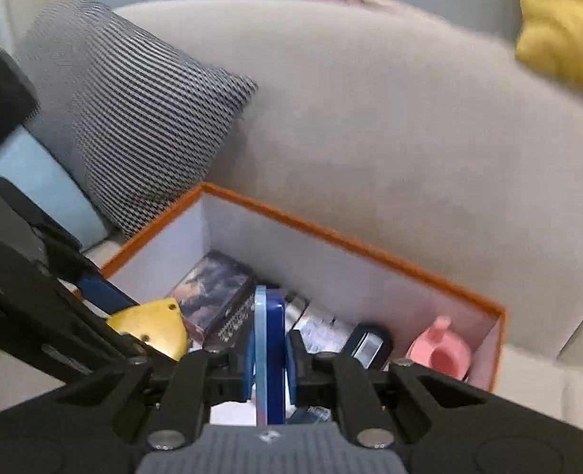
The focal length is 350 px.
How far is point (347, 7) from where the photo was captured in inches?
14.44

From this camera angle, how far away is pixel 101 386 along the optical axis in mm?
71

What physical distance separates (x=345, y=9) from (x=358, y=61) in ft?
0.282

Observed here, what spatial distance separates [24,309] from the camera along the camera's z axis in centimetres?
11.4

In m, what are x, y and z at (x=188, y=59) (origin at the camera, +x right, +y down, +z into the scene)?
(-0.115, -0.205, 0.366)

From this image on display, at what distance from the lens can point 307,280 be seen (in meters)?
0.333

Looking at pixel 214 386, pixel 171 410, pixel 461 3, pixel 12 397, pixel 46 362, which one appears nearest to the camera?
pixel 171 410

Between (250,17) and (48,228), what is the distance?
349 mm

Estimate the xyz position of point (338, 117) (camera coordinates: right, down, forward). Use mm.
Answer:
(51, -127, 370)

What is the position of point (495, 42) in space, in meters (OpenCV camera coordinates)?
(0.234, -0.222, 0.317)

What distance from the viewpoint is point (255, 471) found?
0.155 ft

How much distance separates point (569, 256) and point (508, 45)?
244mm

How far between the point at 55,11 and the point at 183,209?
463 mm

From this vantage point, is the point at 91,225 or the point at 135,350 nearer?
the point at 135,350

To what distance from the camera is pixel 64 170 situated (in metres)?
0.423

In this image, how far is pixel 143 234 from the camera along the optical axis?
283 mm

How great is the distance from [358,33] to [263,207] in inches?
8.83

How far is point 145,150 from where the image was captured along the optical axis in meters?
0.369

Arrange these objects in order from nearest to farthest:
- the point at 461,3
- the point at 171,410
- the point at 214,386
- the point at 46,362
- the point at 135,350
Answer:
the point at 171,410, the point at 214,386, the point at 46,362, the point at 135,350, the point at 461,3

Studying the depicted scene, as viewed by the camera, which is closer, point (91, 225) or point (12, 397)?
point (12, 397)

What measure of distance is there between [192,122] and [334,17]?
0.203 m

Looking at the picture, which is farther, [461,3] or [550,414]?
[461,3]

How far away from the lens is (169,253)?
321 millimetres
